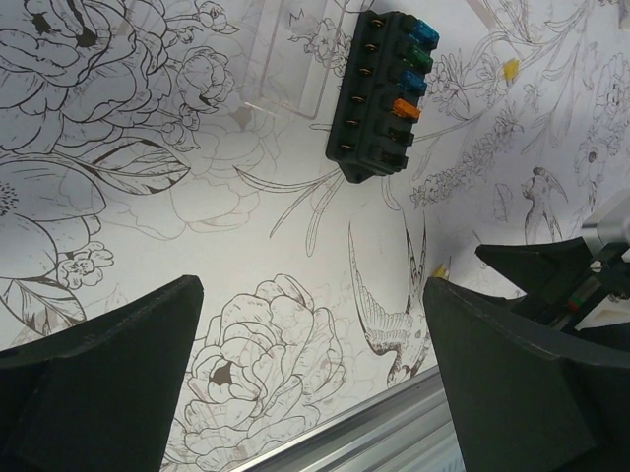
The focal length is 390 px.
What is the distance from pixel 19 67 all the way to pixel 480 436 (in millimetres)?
208

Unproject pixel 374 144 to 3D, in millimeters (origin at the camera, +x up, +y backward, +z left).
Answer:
(57, -233, -36)

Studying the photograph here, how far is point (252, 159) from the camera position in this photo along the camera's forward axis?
219 millimetres

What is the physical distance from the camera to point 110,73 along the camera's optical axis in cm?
17.1

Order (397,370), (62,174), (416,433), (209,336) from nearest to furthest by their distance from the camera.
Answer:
(62,174)
(209,336)
(397,370)
(416,433)

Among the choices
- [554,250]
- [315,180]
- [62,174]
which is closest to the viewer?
[62,174]

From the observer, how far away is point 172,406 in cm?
12.2

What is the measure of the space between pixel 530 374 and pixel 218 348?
190 millimetres

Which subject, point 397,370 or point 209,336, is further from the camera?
point 397,370

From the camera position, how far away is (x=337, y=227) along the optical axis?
0.873ft

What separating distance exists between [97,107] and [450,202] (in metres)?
0.27

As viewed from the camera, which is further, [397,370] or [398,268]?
[397,370]

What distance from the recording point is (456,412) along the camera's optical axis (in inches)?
4.62

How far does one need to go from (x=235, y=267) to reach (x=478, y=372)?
15.6cm

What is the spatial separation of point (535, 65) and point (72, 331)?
0.43 metres

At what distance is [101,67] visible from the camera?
169 millimetres

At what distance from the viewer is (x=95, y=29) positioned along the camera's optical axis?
165mm

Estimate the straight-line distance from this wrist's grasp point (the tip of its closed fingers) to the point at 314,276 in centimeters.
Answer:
11.5

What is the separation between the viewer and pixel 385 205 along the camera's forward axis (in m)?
0.29

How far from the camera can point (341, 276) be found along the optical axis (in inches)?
10.94

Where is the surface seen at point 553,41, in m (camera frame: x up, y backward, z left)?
(0.195, -0.380, -0.238)

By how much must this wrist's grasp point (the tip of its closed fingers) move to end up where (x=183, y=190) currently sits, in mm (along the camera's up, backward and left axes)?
(43, -51, 62)

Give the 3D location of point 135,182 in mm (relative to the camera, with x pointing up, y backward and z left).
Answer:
(27, -186, 88)

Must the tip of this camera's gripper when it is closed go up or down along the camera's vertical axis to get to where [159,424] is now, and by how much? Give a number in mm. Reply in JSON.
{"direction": "down", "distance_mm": 37}

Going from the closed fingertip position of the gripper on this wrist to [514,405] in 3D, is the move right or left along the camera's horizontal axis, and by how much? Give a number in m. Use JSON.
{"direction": "right", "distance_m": 0.050}

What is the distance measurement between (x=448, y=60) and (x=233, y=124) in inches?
7.40
